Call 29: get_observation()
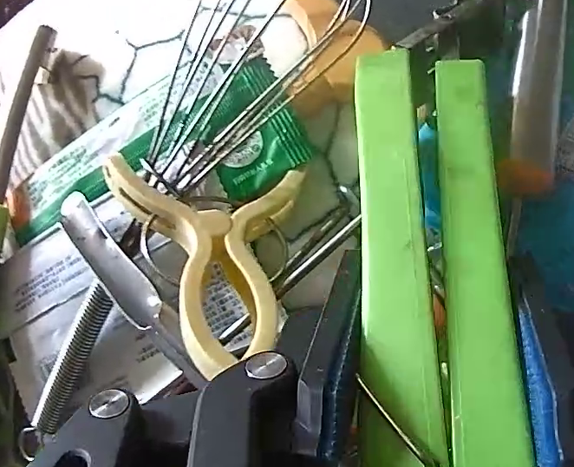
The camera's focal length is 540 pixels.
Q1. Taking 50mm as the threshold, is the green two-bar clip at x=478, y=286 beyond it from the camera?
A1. Yes.

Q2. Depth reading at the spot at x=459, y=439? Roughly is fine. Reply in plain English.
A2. The depth is 85mm.

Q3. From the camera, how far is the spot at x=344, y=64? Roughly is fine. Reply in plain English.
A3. The depth is 179mm.

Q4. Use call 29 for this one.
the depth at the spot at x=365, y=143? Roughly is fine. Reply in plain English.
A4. That's 128mm.

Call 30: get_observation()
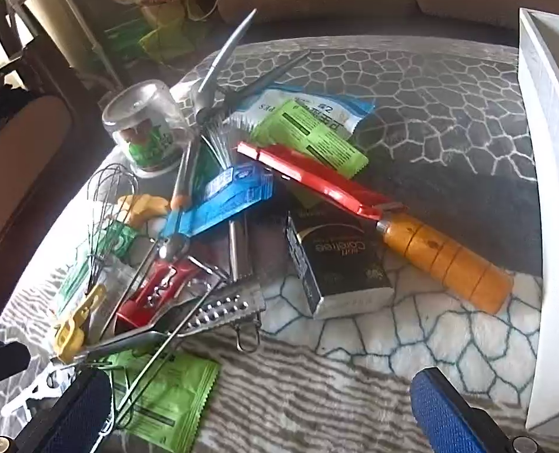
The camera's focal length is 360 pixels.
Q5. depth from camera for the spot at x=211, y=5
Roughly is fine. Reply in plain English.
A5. The camera is 1061mm from the spot at x=211, y=5.

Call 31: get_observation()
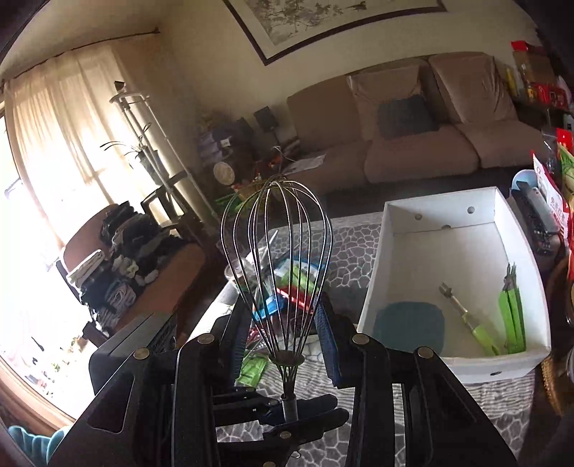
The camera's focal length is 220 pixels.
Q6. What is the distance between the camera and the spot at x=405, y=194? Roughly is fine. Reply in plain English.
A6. I'd estimate 987mm.

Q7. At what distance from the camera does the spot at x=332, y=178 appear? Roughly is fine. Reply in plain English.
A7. Approximately 1163mm.

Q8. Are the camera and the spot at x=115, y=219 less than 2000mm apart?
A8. Yes.

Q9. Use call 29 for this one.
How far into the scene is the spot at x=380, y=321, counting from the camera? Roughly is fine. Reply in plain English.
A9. It's roughly 103mm from the lens.

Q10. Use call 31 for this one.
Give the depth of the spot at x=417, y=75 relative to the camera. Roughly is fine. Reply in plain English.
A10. 937mm.

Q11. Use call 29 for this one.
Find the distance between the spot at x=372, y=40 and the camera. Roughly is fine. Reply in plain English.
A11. Looks like 179mm.

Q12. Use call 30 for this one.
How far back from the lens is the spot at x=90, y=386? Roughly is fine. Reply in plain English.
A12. Looks like 90mm.

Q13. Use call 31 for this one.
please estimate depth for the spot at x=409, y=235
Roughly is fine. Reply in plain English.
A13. Estimated at 514mm.

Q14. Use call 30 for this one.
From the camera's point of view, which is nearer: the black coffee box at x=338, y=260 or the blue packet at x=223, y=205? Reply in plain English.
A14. That's the black coffee box.

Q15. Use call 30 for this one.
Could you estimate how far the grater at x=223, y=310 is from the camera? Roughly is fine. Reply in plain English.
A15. The camera is 219mm from the grater at x=223, y=310.

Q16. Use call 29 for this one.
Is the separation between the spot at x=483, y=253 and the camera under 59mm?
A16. No.

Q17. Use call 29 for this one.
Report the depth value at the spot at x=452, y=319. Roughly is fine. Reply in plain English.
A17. I'd estimate 100mm.

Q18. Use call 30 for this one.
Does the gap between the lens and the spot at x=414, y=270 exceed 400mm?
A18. No.

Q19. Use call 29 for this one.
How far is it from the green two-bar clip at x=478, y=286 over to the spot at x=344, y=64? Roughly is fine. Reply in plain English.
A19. Close to 105mm.

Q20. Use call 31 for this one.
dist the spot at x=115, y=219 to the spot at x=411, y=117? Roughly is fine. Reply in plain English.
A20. They're about 1855mm apart.

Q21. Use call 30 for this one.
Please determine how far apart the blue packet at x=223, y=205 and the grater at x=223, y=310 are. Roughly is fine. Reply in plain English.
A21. 95mm

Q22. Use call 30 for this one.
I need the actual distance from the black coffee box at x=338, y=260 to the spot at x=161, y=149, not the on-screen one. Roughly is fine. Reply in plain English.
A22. Best guess: 244mm.

